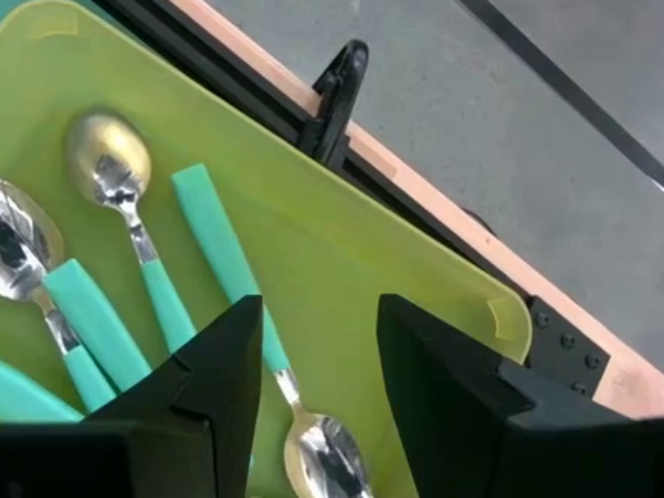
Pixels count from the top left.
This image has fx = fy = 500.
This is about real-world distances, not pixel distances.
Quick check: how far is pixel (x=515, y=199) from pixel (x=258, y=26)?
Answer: 80.4 centimeters or so.
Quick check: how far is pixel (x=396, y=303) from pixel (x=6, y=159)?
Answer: 20.6 centimeters or so.
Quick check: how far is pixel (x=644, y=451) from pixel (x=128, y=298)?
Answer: 22.3 centimeters or so.
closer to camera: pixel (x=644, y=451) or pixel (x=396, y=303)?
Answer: The closer one is pixel (x=644, y=451).
